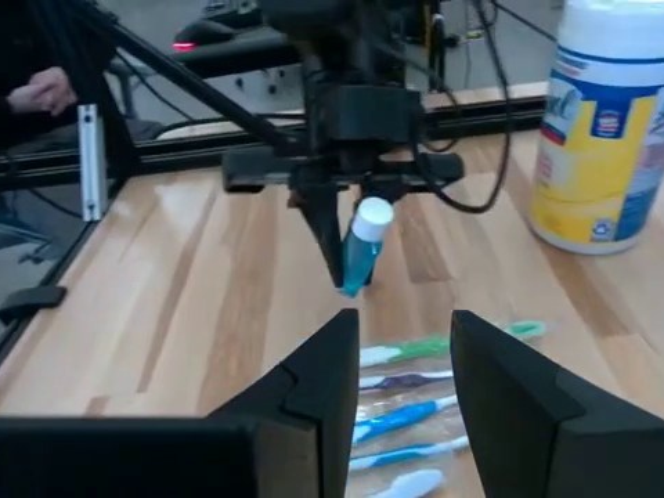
* **the toothbrush located at (415,412) side relative to gripper (left/right):** Right.
* **the small teal bottle camera depth:** 0.29 m.
* **end effector to the toothbrush located at (415,412) axial:** 0.15 m.
